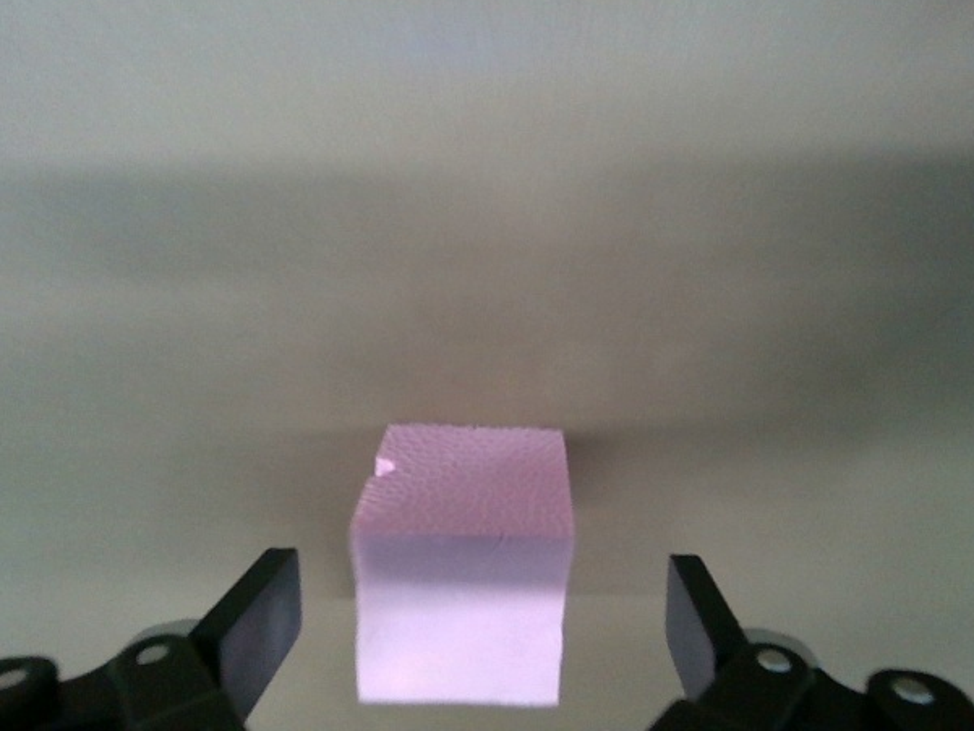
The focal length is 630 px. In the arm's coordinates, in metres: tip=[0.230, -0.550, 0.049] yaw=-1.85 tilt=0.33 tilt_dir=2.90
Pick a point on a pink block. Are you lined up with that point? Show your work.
Pink block: at (465, 577)
Where the gripper would land: (484, 575)
Error right in the picture ≈ -0.006 m
Error up in the picture ≈ -0.001 m
Picture right, in the arm's axes = (cos(yaw), sin(yaw)) = (cos(-1.85), sin(-1.85)) = (-0.276, -0.961)
Picture up, in the arm's axes = (-sin(yaw), cos(yaw)) = (0.961, -0.276)
Move = error right * picture right + error up * picture up = -0.006 * (-0.276, -0.961) + (-0.001) * (0.961, -0.276) = (0.001, 0.006) m
New position = tip + move = (0.230, -0.550) + (0.001, 0.006) = (0.231, -0.544) m
Distance to move = sqrt(0.001^2 + 0.006^2) = 0.006 m
Lined up (within 0.02 m)? 0.006 < 0.02, so yes
